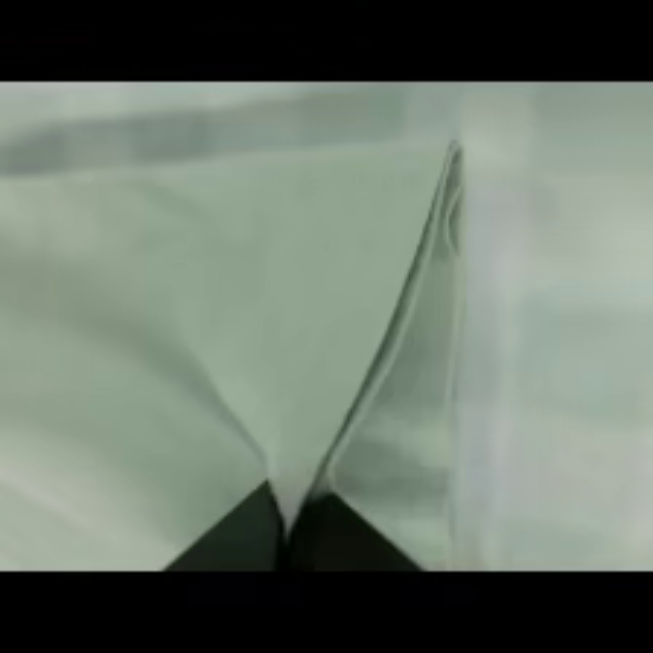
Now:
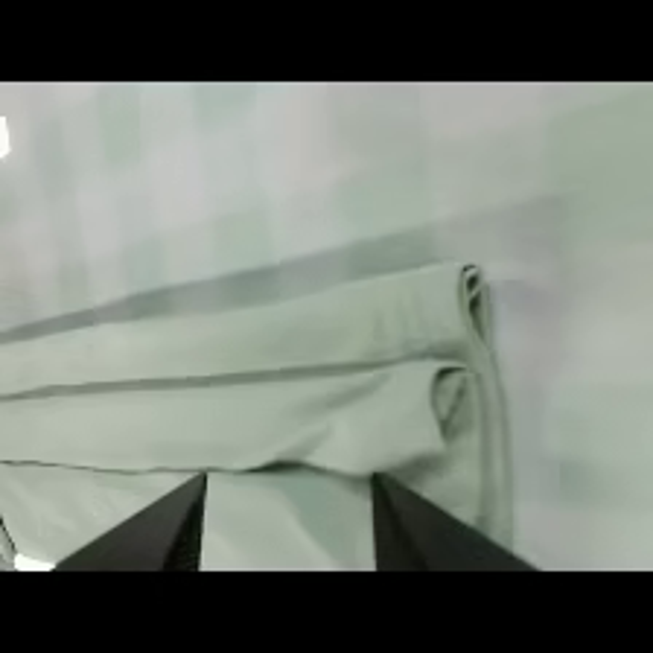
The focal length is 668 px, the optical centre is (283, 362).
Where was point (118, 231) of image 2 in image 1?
out of view
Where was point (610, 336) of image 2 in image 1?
[569, 269]
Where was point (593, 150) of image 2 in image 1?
out of view
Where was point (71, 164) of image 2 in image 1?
out of view
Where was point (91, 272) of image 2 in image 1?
out of view
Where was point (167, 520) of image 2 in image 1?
on the gripper
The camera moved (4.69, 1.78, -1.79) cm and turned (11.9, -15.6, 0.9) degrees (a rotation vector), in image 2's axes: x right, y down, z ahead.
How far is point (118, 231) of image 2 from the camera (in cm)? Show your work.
In image 1: out of view, so can't triangulate
Estimated depth ≈ 37.0 cm
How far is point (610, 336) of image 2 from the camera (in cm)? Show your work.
In image 1: (569, 269)
Lens distortion: small
Corrected for the turn = (569, 269) rotated by (-11.9, 15.6, -0.9) degrees = (815, 398)
Parallax in x = 815 - 610 = 205 px
Pixels from centre = 815 - 283 = 532 px
Depth = (focal length × move right - pixels from centre × move ahead) / parallax = (668 × 4.69 - 532 × (-1.79)) / 205 = (3132.92 - (-952.28)) / 205 = 4085.2 / 205 = 19.9 cm
